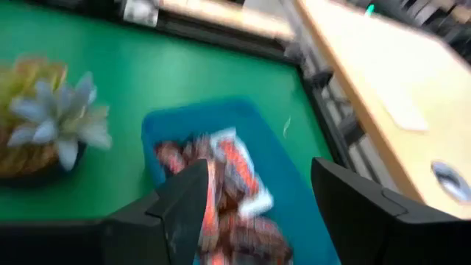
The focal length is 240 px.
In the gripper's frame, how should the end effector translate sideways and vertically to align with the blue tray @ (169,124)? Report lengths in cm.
Left: 7.7 cm, then down: 2.4 cm.

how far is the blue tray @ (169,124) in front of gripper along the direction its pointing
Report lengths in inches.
5.4 in.

